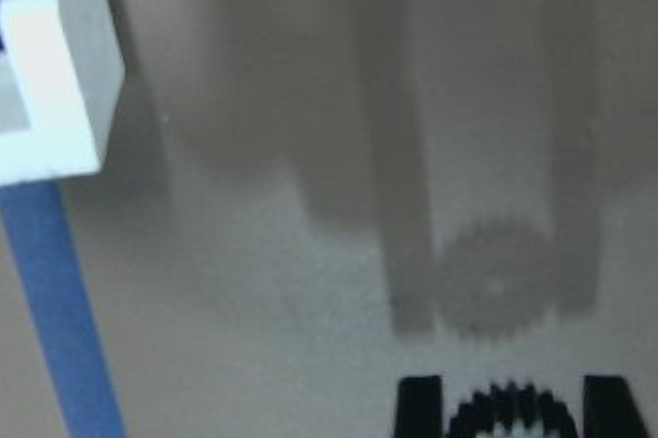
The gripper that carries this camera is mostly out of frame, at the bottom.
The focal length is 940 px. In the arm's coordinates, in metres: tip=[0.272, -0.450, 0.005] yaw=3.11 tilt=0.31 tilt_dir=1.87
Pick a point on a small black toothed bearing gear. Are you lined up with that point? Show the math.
Small black toothed bearing gear: at (511, 436)
Going straight down, the gripper lands at: (511, 434)
Error right in the picture ~ -0.002 m
Error up in the picture ~ 0.010 m
Picture right, in the arm's axes = (cos(yaw), sin(yaw)) = (cos(3.11), sin(3.11)) = (-1.000, 0.032)
Picture up, in the arm's axes = (-sin(yaw), cos(yaw)) = (-0.032, -1.000)
Move = error right * picture right + error up * picture up = -0.002 * (-1.000, 0.032) + 0.010 * (-0.032, -1.000) = (0.002, -0.010) m
New position = tip + move = (0.272, -0.450) + (0.002, -0.010) = (0.274, -0.460) m
Distance to move = sqrt(0.002**2 + (-0.010)**2) = 0.010 m
Lined up (within 0.02 m)? 0.010 < 0.02, so yes
